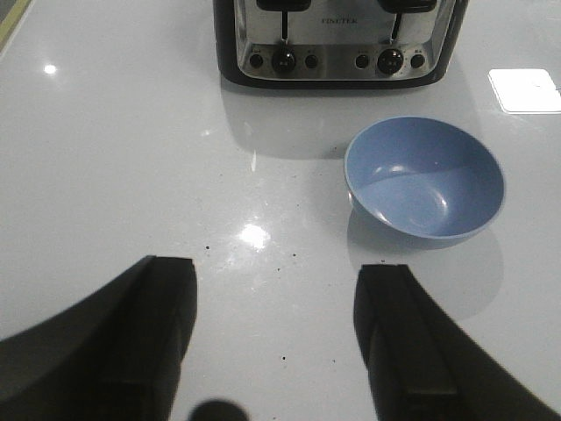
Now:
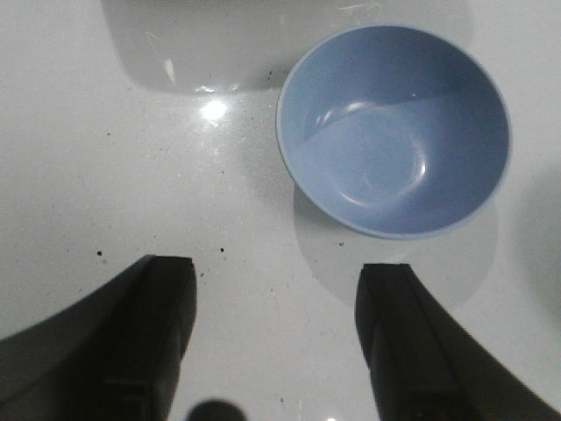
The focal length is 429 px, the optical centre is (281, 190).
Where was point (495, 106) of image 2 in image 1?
[494, 169]
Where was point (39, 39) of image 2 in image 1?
[180, 117]
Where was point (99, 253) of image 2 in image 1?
[207, 247]
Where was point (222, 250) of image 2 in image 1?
[294, 255]
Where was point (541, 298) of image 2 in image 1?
[539, 315]
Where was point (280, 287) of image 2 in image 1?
[335, 285]
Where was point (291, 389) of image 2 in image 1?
[341, 358]
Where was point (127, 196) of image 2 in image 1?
[229, 214]
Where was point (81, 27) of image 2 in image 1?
[209, 112]
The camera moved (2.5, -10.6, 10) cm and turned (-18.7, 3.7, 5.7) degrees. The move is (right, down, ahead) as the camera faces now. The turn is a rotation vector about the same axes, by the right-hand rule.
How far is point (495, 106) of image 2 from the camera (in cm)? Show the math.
Same point in image 1: (494, 169)
Lens distortion: small
Corrected for the turn = (494, 169) rotated by (18.7, -3.7, -5.7) degrees = (465, 3)
Disparity in y = 3 - 106 = -103 px
Pixels from centre = 3 - 190 = -187 px
Depth = (focal length * move down - pixels from centre * move ahead) / disparity = (429 * (-10.6) - (-187) * 10) / (-103) = (-4547.4 - (-1870)) / (-103) = -2677.4 / (-103) = 26.0 cm
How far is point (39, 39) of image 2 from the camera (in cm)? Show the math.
Same point in image 1: (180, 117)
Lens distortion: small
Corrected for the turn = (180, 117) rotated by (18.7, -3.7, -5.7) degrees = (121, -30)
Disparity in x = 121 - 39 = 82 px
Pixels from centre = 121 - 281 = -160 px
Depth = (focal length * move right - pixels from centre * move ahead) / disparity = (429 * 2.5 - (-160) * 10) / 82 = (1072.5 - (-1600)) / 82 = 2672.5 / 82 = 32.6 cm
